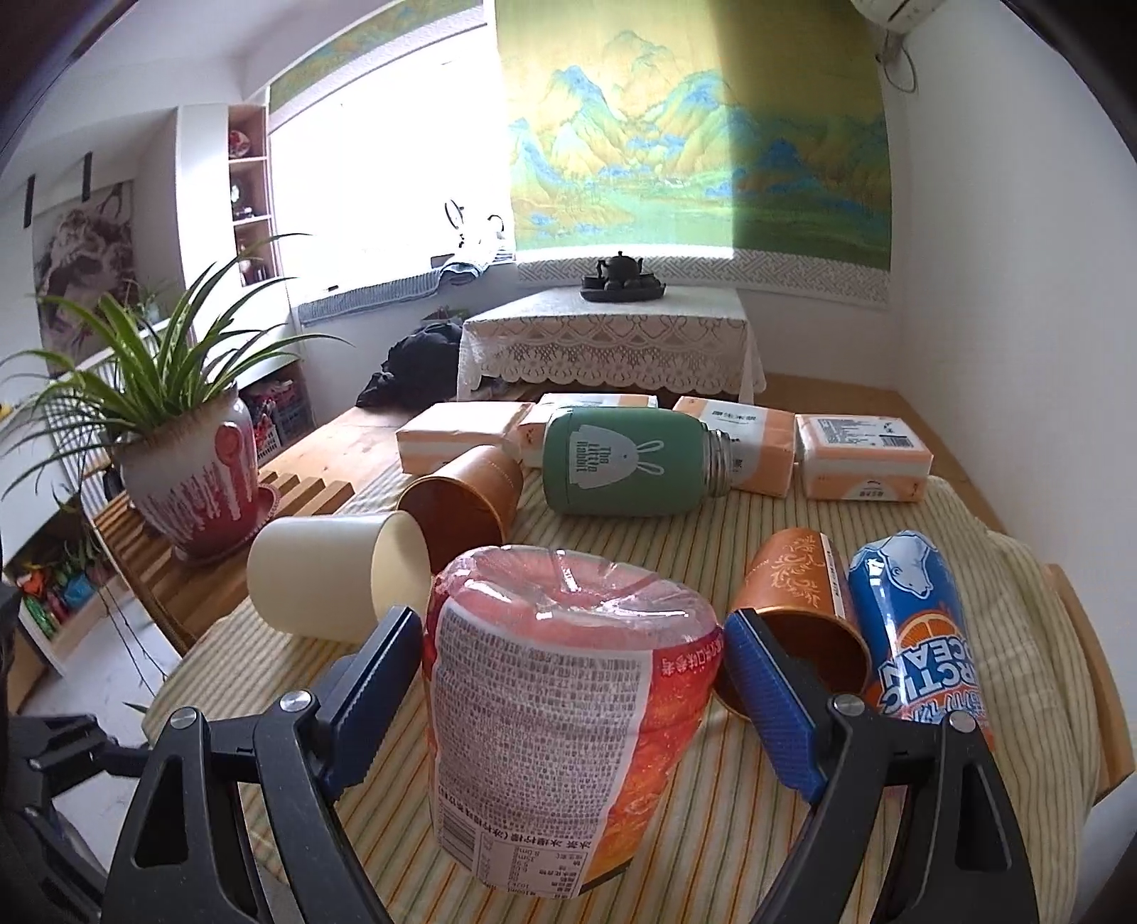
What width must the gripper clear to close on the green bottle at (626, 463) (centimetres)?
7.3 centimetres
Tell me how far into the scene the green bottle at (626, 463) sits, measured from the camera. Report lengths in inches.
10.8 inches
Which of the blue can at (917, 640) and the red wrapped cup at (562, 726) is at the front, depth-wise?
the red wrapped cup
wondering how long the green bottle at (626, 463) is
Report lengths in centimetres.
12.6 centimetres
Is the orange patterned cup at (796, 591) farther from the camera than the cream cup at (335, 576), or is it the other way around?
the cream cup
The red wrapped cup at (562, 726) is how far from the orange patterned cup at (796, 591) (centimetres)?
12.0 centimetres
